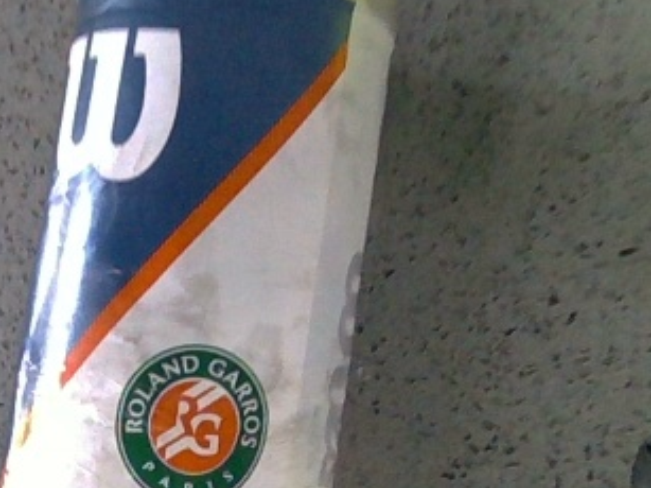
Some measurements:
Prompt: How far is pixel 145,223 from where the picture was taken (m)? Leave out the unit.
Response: 0.157

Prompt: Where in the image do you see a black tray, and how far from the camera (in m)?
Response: not visible

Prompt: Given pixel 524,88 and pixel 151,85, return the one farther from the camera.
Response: pixel 524,88

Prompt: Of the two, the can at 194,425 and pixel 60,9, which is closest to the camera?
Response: can at 194,425

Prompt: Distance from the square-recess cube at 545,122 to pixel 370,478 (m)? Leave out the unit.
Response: not in this picture

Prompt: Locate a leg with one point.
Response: leg not found

